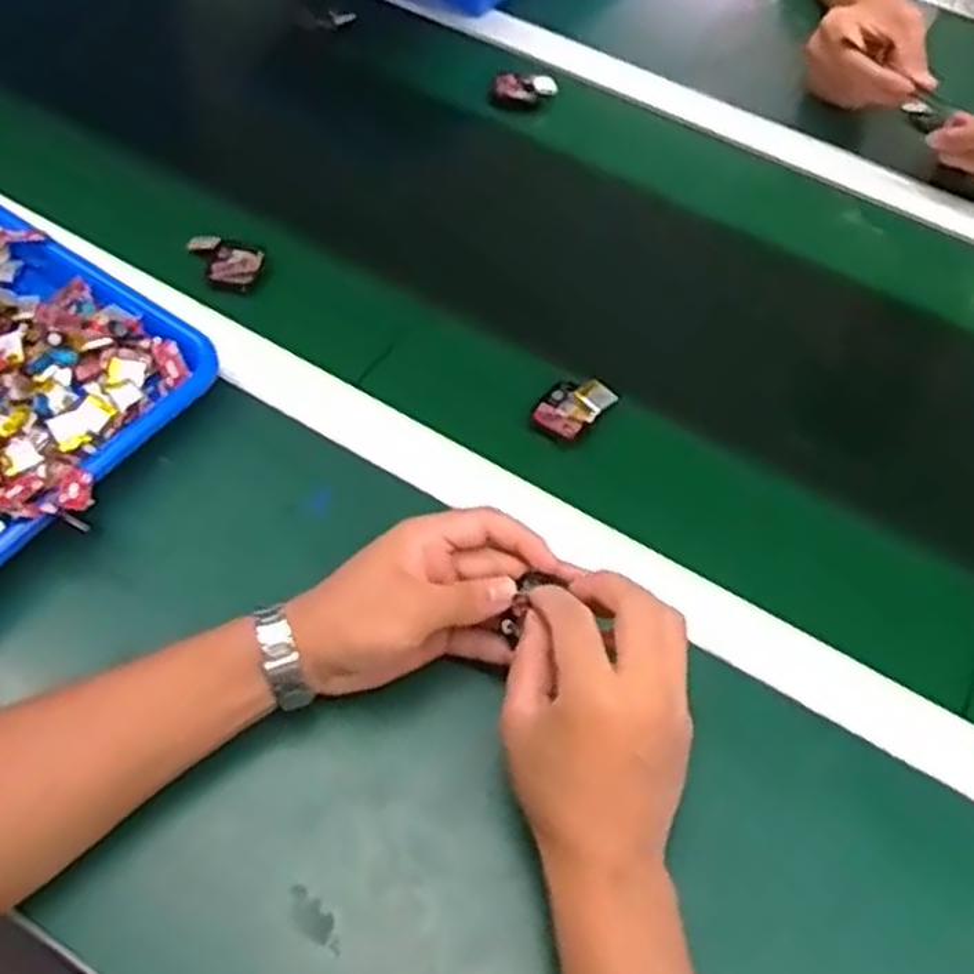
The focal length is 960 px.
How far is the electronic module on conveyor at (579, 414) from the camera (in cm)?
62.6
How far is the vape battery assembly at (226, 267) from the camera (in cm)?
68.1
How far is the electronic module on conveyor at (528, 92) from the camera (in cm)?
82.0
